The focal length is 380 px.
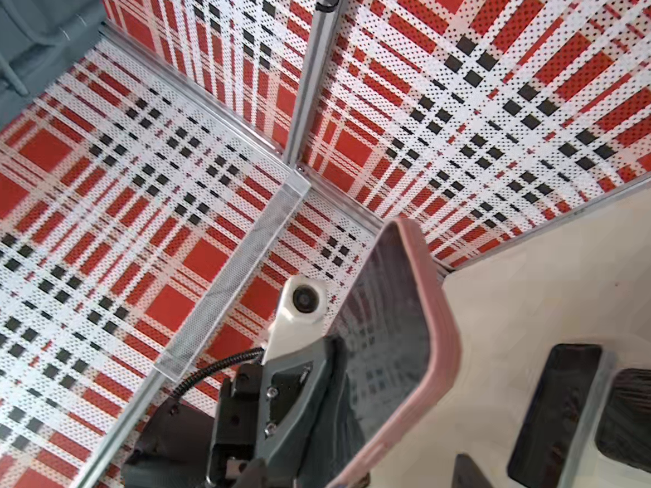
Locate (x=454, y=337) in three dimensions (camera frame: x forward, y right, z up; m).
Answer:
(0.112, 0.041, -0.027)

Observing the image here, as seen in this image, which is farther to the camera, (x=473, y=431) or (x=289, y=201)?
(x=289, y=201)

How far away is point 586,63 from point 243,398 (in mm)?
500

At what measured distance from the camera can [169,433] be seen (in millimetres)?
277

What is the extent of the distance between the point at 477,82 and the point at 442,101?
2.49 inches

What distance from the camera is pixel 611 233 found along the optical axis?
43.5 centimetres

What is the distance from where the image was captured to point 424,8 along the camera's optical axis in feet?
1.585

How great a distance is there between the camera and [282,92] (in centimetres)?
75.9

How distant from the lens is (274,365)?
9.22 inches

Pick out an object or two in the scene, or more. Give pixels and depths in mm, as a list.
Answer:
- pink case (441, 346): 110 mm
- pink-edged phone (390, 357): 133 mm

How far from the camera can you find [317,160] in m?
0.867

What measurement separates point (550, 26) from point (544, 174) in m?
0.219

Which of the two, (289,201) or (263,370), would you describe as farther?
(289,201)

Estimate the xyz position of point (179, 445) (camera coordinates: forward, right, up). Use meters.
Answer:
(0.274, -0.105, -0.138)

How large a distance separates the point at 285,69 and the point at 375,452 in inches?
26.79

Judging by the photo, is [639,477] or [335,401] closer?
[335,401]

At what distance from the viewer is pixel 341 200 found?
0.916 metres

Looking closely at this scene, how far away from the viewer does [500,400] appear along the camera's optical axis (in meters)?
0.447
